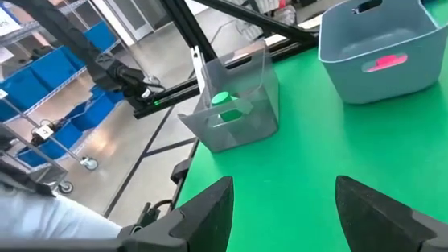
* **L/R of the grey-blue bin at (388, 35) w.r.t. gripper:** right
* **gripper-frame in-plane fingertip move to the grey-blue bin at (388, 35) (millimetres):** right 203; up 68
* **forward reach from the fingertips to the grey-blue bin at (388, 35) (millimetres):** 361
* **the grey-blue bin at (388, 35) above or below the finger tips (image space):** above
